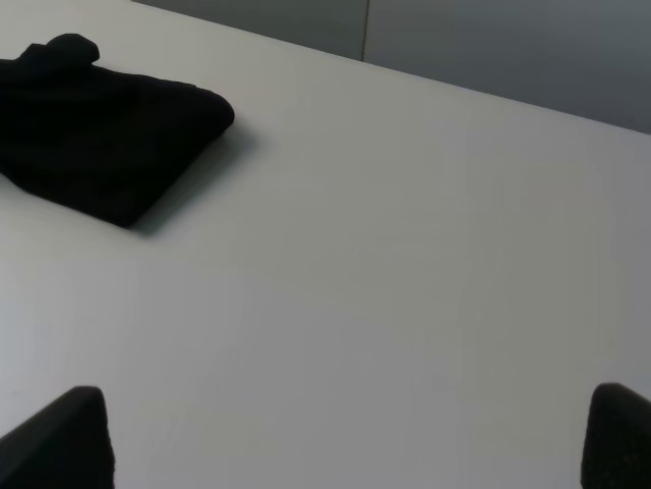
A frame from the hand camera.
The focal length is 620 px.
The 3D distance between the spot at pixel column 633, row 314 and the spot at pixel column 521, row 148 comes to twenty centimetres.
The spot at pixel column 132, row 300 is at a depth of forty-five centimetres.
The spot at pixel column 73, row 174 has a depth from the camera of fifty-two centimetres.
